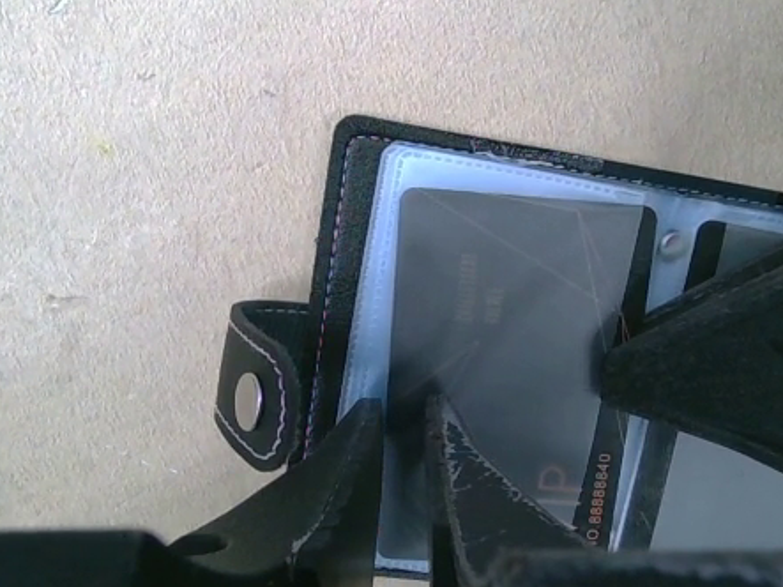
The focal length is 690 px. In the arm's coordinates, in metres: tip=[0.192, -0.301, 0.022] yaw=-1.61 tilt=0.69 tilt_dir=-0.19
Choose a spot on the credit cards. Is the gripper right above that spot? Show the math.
Credit cards: pixel (513, 308)
Where the gripper would land: (401, 404)
Gap right in the image: about 0.024 m
Gap up in the image: about 0.021 m
Image right, in the arm's axes = (cos(yaw), sin(yaw)) = (cos(-1.61), sin(-1.61)) = (-0.039, -0.999)
Image up, in the arm's axes = (-sin(yaw), cos(yaw)) = (0.999, -0.039)
Move = gap right * image right + gap up * image up = 0.024 * (-0.039, -0.999) + 0.021 * (0.999, -0.039) = (0.020, -0.025) m
Target = tip + move = (0.192, -0.301) + (0.020, -0.025) = (0.212, -0.326) m
Distance to move = sqrt(0.020^2 + (-0.025)^2) = 0.032 m
Lined up (within 0.02 m)? 0.032 >= 0.02, so no
